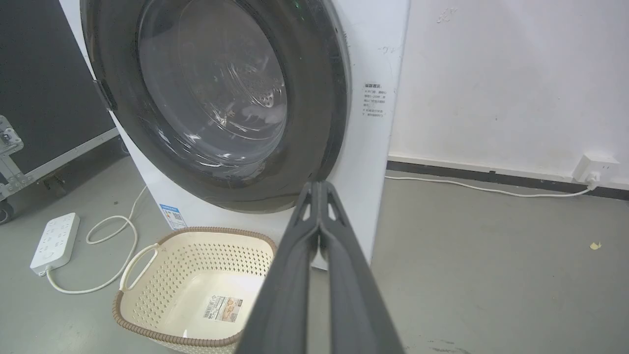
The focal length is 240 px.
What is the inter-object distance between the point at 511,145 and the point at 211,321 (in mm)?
1049

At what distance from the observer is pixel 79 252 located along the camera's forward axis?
0.739 meters

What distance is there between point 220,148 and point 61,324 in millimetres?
604

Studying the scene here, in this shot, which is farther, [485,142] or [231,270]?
[485,142]

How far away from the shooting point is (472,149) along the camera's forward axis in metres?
0.850

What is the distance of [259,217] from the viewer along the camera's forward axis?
571mm

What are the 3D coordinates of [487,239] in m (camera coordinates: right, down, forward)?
(0.522, 0.189, 0.699)

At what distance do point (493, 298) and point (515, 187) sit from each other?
0.498m

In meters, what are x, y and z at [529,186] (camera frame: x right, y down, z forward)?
(0.797, 0.040, 0.850)

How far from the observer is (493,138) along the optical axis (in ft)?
2.656

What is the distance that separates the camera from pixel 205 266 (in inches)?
25.24

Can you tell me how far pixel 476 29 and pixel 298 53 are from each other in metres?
0.674

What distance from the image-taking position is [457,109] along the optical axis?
79.8 centimetres

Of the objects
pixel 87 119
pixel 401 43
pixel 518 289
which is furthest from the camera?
pixel 87 119

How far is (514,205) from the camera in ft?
2.617

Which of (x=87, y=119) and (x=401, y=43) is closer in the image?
(x=401, y=43)

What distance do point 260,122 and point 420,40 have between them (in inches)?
23.67

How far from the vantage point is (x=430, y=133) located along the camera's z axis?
0.870 meters

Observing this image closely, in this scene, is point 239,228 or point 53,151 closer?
point 239,228

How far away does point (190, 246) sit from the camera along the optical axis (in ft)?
1.995

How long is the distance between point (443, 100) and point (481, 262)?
0.514 m

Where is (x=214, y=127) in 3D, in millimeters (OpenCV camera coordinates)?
(-204, -102, 506)

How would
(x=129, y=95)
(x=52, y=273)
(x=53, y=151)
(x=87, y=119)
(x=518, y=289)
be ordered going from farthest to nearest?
(x=87, y=119) → (x=53, y=151) → (x=52, y=273) → (x=518, y=289) → (x=129, y=95)
